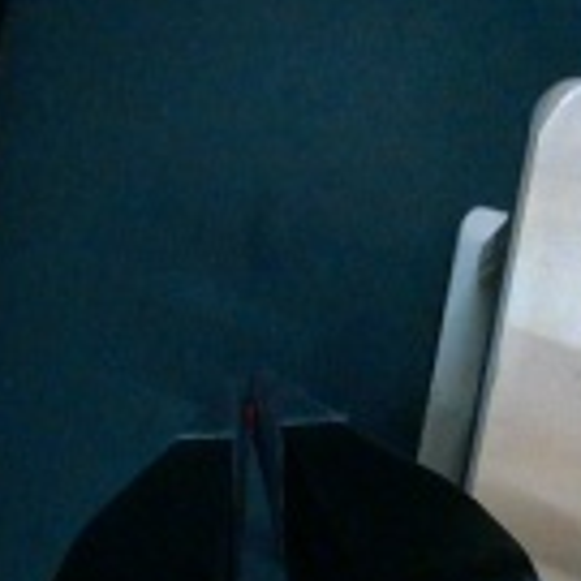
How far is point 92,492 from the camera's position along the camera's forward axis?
23.9cm

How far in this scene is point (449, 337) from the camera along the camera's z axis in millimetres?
221

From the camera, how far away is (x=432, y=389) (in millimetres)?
221

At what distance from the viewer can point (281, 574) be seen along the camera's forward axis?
0.747 ft

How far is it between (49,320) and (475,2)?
17.2 cm

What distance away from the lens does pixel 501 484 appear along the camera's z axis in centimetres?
11.7

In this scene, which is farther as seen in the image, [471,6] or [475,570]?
[471,6]

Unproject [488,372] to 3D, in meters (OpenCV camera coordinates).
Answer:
(0.034, 0.011, 0.120)

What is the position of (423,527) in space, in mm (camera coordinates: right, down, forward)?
(16, 22, 83)

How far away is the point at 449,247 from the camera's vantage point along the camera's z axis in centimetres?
22.7

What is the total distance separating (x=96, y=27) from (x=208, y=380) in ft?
0.352

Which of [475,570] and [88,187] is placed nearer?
[475,570]

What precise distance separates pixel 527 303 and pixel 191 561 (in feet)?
0.229

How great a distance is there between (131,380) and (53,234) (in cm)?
5.1

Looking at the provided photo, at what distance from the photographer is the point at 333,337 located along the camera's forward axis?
230 mm

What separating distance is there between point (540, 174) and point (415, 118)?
4.45 inches

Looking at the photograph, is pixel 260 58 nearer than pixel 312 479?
No

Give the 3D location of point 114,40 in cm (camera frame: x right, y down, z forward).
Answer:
(-6.5, -6.9, 24.6)

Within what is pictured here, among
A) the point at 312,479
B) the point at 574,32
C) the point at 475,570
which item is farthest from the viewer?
the point at 574,32

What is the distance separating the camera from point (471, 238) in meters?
0.224

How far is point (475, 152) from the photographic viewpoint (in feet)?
0.746

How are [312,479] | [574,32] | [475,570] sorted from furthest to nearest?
[574,32], [312,479], [475,570]
